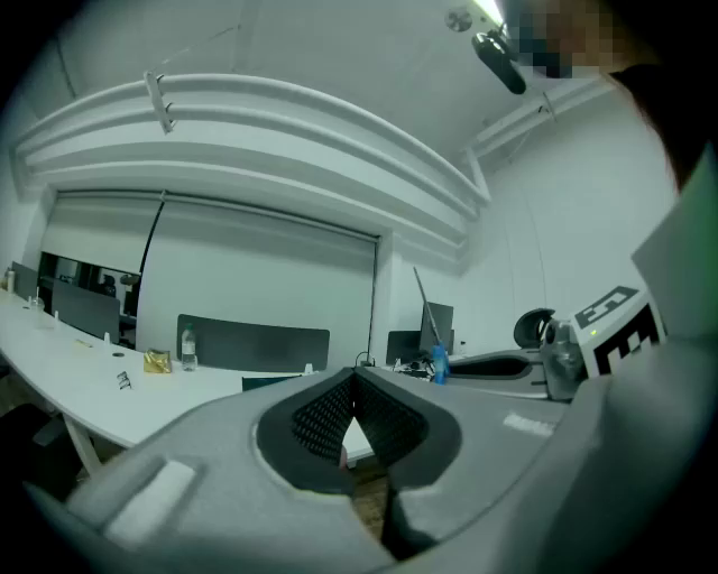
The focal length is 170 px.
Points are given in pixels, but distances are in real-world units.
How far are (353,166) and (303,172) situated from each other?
0.384m

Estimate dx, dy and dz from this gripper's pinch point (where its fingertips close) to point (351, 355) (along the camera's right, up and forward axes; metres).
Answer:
(-0.052, -0.515, 1.180)

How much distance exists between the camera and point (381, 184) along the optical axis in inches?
48.86

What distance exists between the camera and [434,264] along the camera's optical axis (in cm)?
160.8

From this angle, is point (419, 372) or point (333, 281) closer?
point (419, 372)

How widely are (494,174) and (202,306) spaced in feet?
10.441

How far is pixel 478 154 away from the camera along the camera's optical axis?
4.590 ft

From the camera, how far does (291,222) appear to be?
1211 millimetres

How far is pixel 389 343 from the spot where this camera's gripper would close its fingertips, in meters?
1.111

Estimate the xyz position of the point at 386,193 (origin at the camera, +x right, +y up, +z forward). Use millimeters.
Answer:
(235, 736, 1250)

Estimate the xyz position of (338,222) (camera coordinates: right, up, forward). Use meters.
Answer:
(-0.153, 0.507, 1.319)

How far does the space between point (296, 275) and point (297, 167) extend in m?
0.772

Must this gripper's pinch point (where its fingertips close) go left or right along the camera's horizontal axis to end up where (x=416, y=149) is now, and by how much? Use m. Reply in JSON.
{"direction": "right", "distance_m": 0.347}

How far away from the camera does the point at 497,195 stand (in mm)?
1512

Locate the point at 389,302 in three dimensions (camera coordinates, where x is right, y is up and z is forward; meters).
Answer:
(0.245, -0.129, 1.248)

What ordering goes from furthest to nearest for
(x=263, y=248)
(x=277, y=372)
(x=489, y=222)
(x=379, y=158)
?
(x=489, y=222) → (x=263, y=248) → (x=379, y=158) → (x=277, y=372)

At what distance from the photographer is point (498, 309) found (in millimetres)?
1406

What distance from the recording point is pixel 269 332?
81.3cm

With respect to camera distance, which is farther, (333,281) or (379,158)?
(333,281)

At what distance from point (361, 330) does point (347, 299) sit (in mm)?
278

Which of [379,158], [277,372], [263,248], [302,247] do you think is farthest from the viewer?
[302,247]

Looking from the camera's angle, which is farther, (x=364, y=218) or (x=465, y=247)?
(x=465, y=247)

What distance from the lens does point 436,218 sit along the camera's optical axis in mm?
1511

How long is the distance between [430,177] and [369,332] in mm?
1668

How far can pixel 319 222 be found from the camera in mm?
1279

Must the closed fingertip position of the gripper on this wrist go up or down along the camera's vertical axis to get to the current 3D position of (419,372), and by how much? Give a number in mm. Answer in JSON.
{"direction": "down", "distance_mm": 503}

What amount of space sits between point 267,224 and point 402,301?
1205mm
